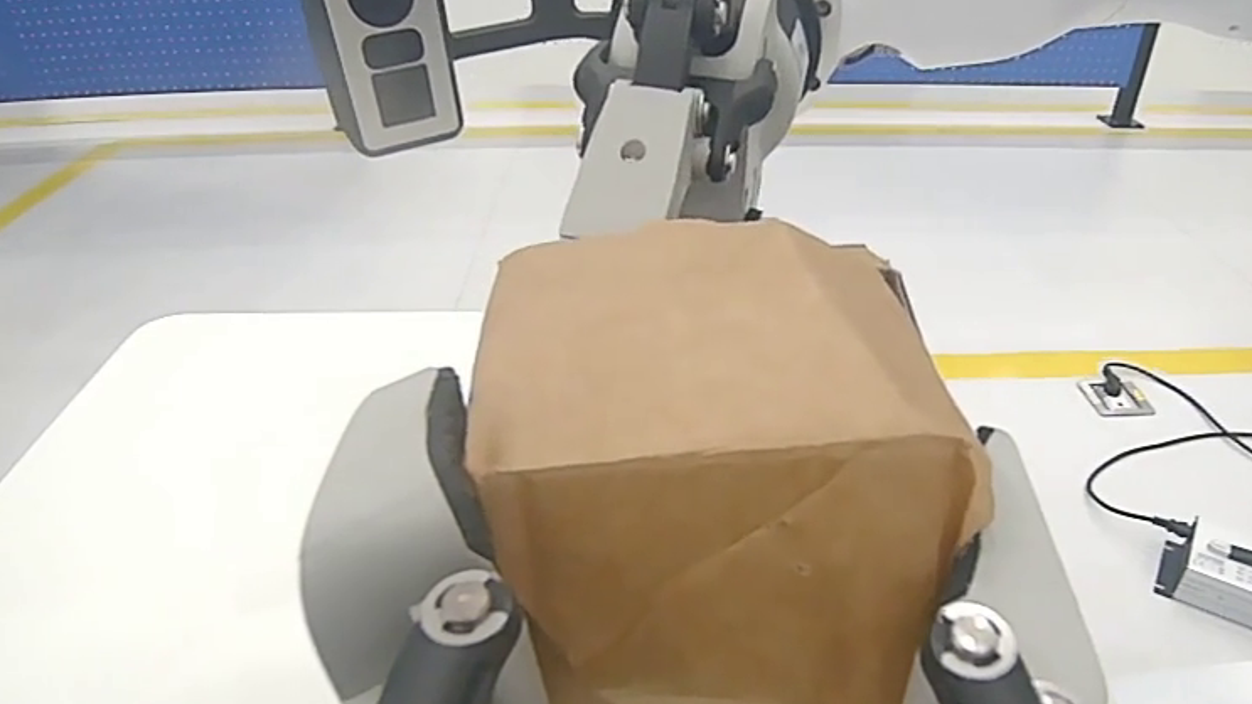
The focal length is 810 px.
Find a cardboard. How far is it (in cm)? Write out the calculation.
Location: (727, 470)
Edges: (496, 543), (989, 512)
Size in the image = √((989 - 496)² + (543 - 512)²) = 494 px
True size ≈ 6.2 cm
Depth = focal length · true size / size in the image = 810 · 6.2 / 494 = 10.2 cm
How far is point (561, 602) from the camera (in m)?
0.103
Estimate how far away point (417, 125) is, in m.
0.245
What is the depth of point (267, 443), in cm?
49.8
